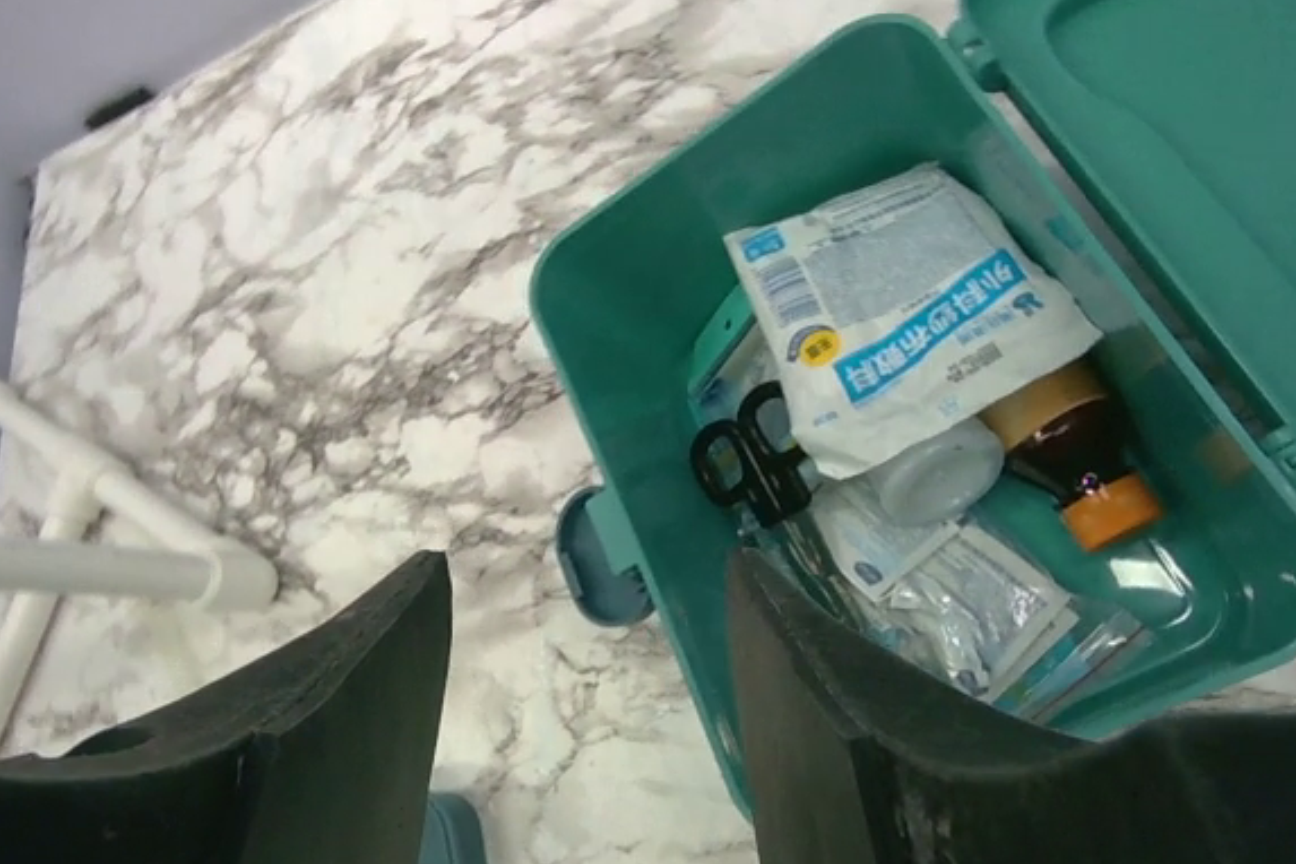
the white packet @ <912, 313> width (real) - 0.092 m
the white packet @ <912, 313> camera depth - 0.310 m
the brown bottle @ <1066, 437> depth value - 0.301 m
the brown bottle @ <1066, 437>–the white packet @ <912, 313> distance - 0.067 m
